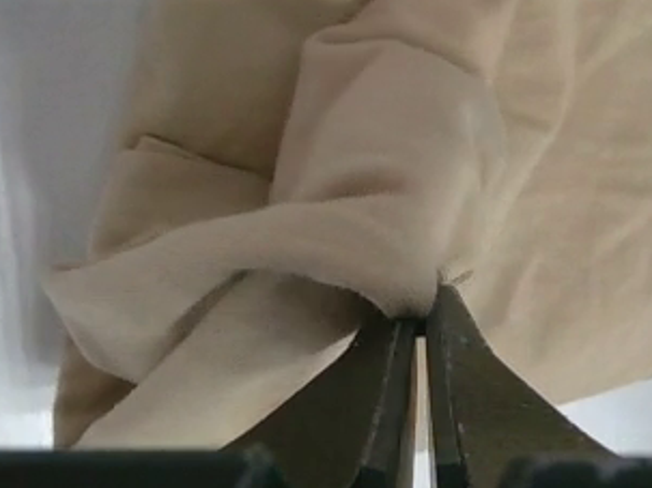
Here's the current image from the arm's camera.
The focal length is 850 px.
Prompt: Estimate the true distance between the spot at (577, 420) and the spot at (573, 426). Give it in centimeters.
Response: 26.9cm

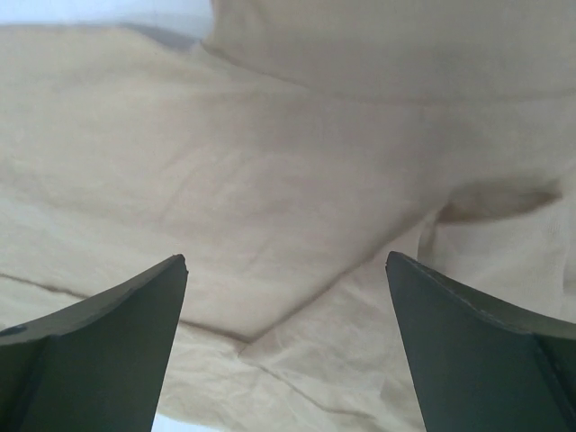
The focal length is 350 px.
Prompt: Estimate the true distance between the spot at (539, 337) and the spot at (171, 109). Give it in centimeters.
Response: 21.4cm

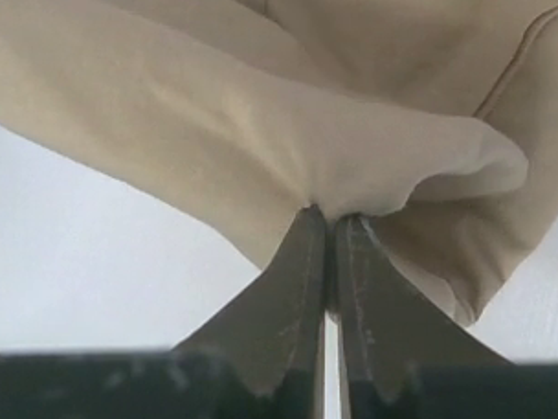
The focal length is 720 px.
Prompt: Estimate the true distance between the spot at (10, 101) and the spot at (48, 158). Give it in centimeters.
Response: 29.0cm

